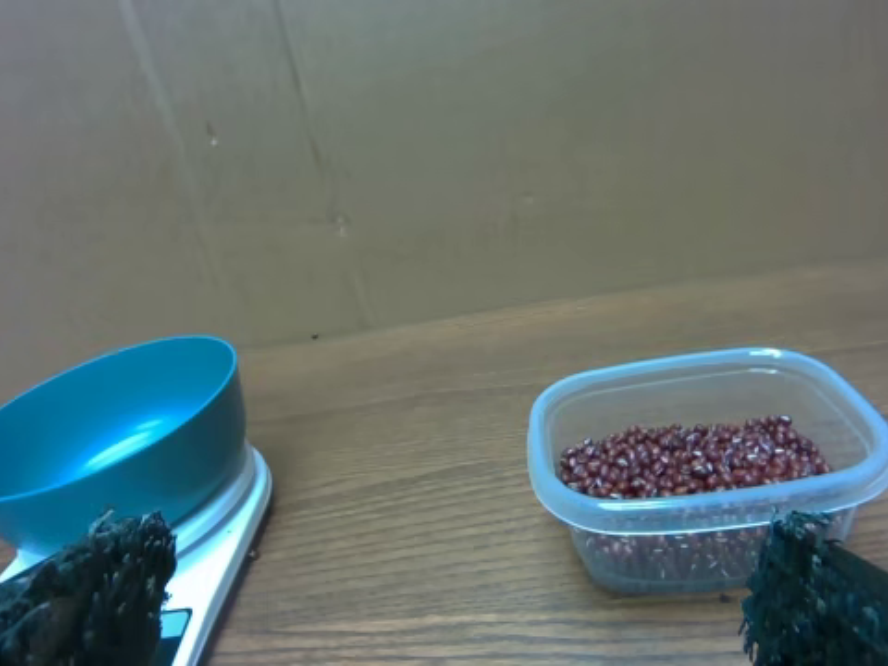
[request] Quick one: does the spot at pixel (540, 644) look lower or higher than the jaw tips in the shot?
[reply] Lower.
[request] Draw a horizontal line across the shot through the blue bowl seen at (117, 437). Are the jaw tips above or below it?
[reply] Below.
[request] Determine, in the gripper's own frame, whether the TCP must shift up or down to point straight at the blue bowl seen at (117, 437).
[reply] Down.
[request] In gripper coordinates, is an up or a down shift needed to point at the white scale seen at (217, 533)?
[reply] Down.
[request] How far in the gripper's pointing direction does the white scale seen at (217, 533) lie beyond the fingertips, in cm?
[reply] 20.1 centimetres.
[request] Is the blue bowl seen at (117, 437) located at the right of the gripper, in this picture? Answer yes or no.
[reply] No.
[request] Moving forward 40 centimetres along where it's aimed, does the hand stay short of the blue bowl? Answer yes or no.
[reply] No.
